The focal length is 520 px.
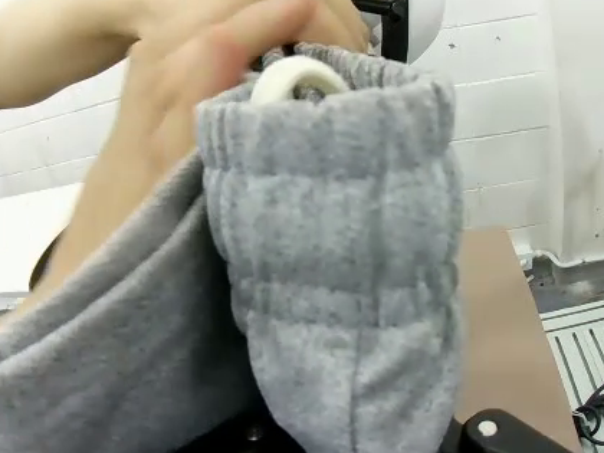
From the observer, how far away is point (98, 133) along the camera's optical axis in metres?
1.820

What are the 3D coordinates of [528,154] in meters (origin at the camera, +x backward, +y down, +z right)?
(-1.712, -0.244, 0.804)

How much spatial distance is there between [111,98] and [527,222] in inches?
63.21

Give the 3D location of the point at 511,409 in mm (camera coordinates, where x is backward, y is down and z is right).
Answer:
(-488, 191, 217)

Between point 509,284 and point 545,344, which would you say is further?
point 509,284

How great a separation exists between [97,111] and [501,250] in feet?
5.090

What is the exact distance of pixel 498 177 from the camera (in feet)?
5.813

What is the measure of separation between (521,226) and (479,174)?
284mm

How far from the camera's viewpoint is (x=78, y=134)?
1.835m

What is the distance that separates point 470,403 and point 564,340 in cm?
30.2

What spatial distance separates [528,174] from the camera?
68.82 inches

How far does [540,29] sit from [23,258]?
1649 millimetres

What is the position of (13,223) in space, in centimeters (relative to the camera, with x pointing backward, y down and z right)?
(-129.2, 0.3, -79.9)

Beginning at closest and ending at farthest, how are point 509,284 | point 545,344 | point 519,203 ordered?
point 545,344
point 509,284
point 519,203

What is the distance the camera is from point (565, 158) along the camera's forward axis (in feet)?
5.558

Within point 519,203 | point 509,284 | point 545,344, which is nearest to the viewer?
point 545,344

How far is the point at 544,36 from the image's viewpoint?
1.507 meters

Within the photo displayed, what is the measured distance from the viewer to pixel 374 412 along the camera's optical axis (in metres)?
0.083

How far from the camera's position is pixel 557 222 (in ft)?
5.989

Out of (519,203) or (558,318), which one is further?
(519,203)

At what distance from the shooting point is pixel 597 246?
1.847 meters

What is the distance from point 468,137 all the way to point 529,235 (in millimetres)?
482
